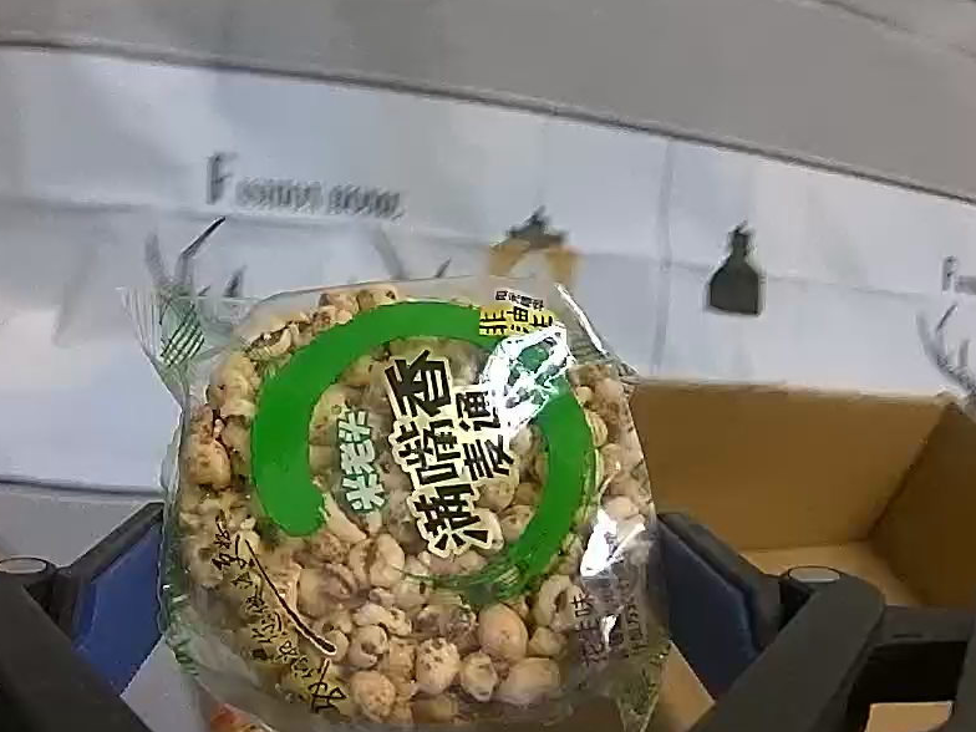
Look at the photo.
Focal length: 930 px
required jaw opening for the round puffed-rice cake pack	7.0 centimetres
closest between the cardboard box and the round puffed-rice cake pack	The round puffed-rice cake pack
